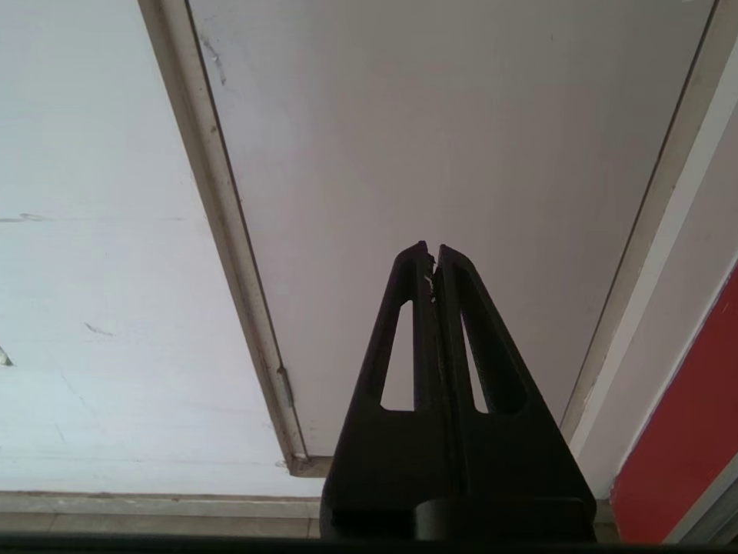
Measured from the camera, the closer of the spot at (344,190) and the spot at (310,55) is the spot at (310,55).
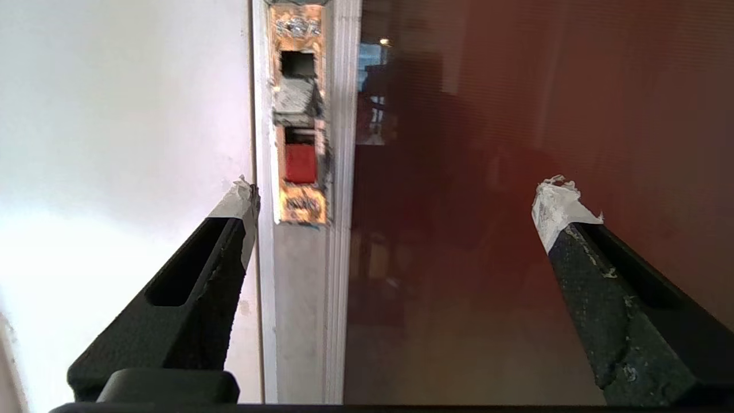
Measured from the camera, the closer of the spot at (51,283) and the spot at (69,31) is the spot at (69,31).
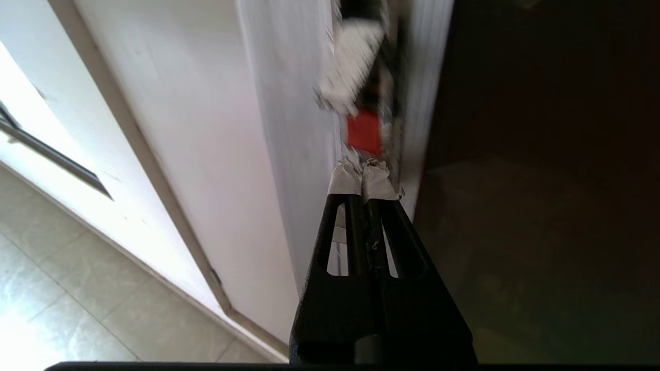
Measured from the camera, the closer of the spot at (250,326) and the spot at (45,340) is the spot at (250,326).
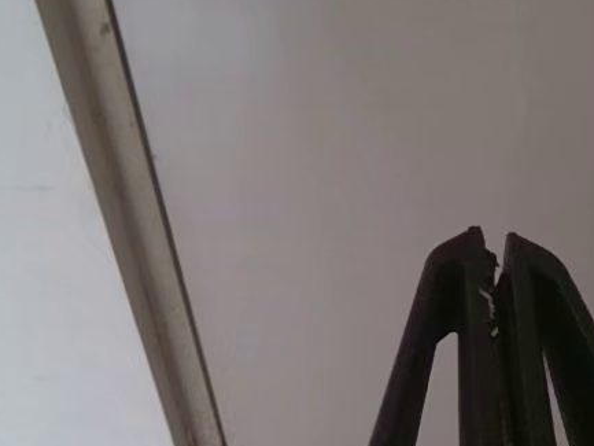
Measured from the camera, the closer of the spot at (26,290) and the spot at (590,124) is the spot at (590,124).
